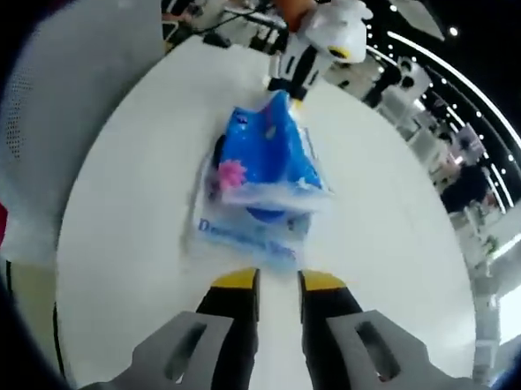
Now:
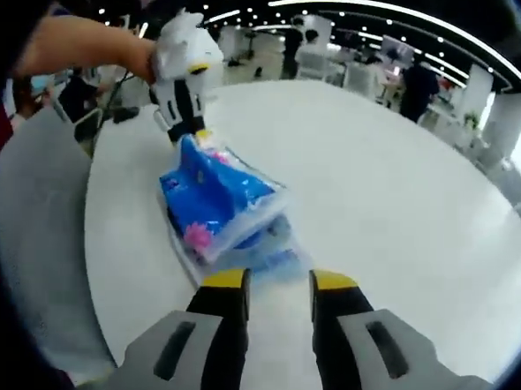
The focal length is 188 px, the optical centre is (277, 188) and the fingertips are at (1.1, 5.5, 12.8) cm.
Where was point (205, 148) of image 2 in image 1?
[291, 114]
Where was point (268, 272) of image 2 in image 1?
[264, 253]
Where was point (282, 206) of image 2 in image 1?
[316, 207]
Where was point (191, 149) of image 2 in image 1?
[281, 106]
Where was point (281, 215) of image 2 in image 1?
[308, 216]
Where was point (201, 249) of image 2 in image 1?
[225, 185]
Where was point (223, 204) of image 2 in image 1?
[274, 166]
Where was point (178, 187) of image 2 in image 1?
[244, 126]
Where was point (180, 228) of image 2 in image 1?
[220, 156]
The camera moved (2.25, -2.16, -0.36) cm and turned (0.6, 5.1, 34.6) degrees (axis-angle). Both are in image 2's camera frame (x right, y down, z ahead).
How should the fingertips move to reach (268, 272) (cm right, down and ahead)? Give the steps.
Match in image 1: (264, 253)
Lens distortion: too large to triangulate
Estimated depth ≈ 17.1 cm
Right of the camera ≈ -0.9 cm
Down from the camera ≈ 8.2 cm
Offset = (right, down, depth) - fingertips = (-0.9, 8.2, 17.1) - (1.1, 5.5, 12.8) = (-2.0, 2.7, 4.3) cm
Would closing now pinch that exact spot? no
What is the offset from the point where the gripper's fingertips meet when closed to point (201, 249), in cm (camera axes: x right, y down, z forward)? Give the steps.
Match in image 1: (225, 185)
Lens distortion: too large to triangulate
Estimated depth ≈ 13.8 cm
Right of the camera ≈ -6.2 cm
Down from the camera ≈ 4.9 cm
Offset = (right, down, depth) - fingertips = (-6.2, 4.9, 13.8) - (1.1, 5.5, 12.8) = (-7.3, -0.6, 1.0) cm
Would closing now pinch that exact spot? no
